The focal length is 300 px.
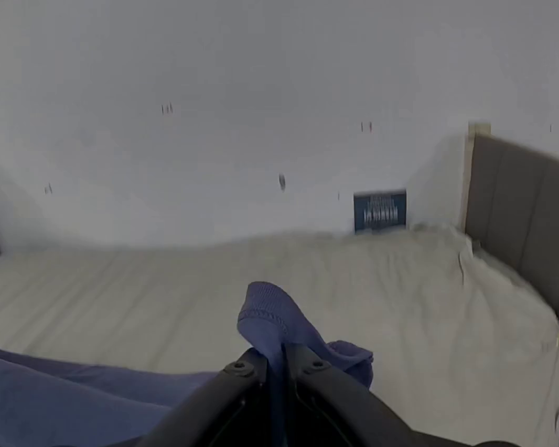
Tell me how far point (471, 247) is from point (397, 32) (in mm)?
642

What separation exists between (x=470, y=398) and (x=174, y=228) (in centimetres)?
97.4

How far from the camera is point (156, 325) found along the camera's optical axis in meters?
0.591

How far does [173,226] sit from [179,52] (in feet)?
1.917

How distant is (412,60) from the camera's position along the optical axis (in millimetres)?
744

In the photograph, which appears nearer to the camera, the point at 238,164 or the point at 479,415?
the point at 479,415

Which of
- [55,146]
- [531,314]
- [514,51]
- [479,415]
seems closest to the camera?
[479,415]

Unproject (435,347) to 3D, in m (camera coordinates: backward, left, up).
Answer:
(-0.436, -0.265, -0.212)

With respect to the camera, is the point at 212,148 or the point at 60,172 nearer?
the point at 212,148

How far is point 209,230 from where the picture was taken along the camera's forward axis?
1.007 metres

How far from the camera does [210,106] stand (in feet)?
2.781

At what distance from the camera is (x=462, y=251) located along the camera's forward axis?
0.654 m

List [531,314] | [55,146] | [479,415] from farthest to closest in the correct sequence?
[55,146] > [531,314] > [479,415]

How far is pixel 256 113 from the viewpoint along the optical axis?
84.9 cm

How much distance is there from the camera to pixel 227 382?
78mm

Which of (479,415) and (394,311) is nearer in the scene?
(479,415)

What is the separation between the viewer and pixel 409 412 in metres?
0.340

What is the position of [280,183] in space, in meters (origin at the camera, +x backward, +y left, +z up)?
(-0.926, -0.002, 0.126)

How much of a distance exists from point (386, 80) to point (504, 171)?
422 mm

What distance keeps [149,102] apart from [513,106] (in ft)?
3.971

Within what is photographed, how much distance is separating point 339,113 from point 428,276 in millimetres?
519

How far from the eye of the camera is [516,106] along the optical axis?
0.744 meters

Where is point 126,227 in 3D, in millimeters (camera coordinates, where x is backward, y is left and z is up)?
(-1030, 578, -15)
